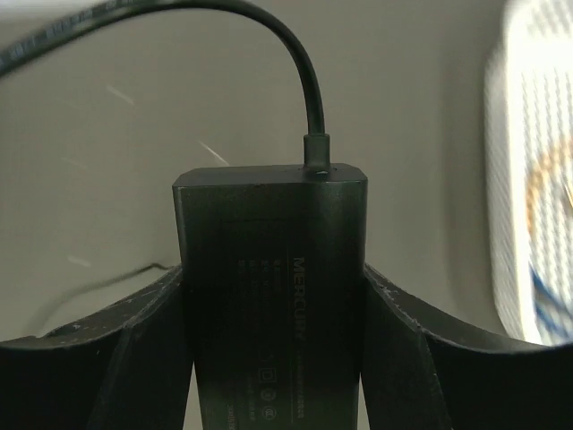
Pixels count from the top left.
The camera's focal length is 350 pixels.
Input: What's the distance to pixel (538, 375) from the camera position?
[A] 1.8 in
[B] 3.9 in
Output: [A] 1.8 in
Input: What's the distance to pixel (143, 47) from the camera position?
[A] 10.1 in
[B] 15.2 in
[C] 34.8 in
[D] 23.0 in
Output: [B] 15.2 in
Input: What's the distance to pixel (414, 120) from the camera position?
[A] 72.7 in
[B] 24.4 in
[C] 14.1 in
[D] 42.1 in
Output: [C] 14.1 in
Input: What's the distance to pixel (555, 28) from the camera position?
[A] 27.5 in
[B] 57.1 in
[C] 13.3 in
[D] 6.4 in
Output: [C] 13.3 in
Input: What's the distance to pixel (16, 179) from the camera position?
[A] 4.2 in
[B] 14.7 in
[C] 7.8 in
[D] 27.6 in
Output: [B] 14.7 in
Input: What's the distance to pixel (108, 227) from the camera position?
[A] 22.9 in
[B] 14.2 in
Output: [B] 14.2 in
